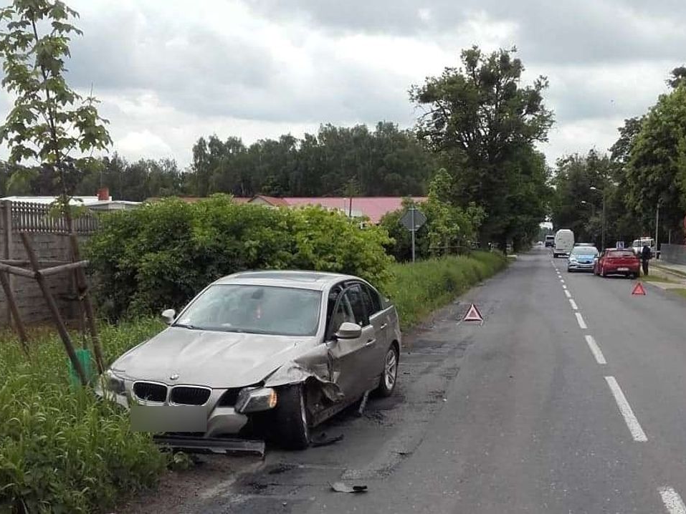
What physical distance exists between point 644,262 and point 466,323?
26351mm

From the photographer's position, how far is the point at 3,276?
692 centimetres

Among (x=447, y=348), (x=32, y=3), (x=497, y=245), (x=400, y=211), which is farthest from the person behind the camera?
(x=497, y=245)

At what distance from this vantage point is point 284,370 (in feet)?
20.6

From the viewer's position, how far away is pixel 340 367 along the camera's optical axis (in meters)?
7.29

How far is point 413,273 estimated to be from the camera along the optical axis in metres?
22.4

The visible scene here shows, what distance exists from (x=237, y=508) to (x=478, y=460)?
2.20 metres

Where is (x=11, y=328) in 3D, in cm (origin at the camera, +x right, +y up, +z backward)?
(-489, -105, -1142)

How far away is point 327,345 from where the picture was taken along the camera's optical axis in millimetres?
7108

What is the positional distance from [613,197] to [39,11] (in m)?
74.2

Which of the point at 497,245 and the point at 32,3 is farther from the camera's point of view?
the point at 497,245

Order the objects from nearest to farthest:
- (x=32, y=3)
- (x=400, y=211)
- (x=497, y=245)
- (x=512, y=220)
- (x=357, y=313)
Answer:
(x=32, y=3), (x=357, y=313), (x=400, y=211), (x=512, y=220), (x=497, y=245)

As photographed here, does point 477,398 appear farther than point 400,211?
No

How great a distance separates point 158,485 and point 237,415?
2.48ft

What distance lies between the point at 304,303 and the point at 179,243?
5.54 meters

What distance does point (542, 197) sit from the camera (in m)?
69.2

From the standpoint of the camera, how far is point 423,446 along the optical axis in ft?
22.7

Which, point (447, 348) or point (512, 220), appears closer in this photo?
point (447, 348)

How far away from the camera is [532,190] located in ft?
197

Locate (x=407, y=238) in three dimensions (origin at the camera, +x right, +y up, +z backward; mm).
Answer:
(2758, 781, -32908)

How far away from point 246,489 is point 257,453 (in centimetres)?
31

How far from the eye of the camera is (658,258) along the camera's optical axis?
224 feet

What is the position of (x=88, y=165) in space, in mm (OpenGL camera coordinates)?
(-2382, 856, -7243)
